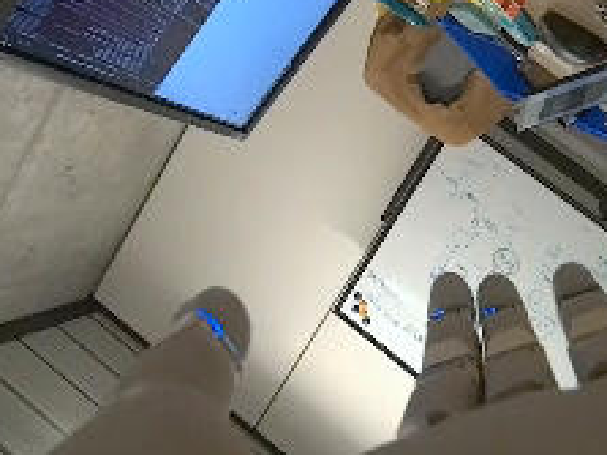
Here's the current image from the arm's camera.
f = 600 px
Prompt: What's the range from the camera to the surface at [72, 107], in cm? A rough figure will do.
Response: 188 centimeters

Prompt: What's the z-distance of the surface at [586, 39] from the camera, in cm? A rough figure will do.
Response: 84 centimeters

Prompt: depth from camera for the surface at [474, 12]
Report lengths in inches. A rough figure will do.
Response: 40 inches

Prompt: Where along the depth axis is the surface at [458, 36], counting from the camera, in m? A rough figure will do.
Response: 1.58 meters

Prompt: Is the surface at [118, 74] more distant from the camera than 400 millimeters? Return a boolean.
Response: true

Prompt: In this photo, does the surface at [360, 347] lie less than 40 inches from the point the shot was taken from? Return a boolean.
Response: false

